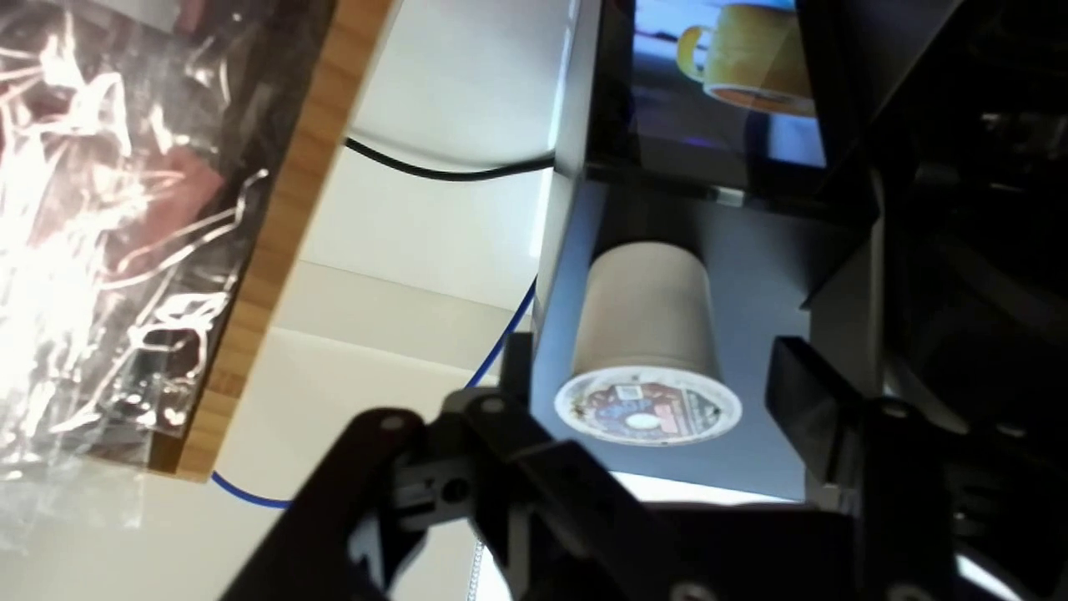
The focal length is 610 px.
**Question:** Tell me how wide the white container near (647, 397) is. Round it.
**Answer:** Approximately 4 centimeters.

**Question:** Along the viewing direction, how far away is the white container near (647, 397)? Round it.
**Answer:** Maybe 16 centimeters.

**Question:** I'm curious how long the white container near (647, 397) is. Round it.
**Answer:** 6 centimeters end to end.

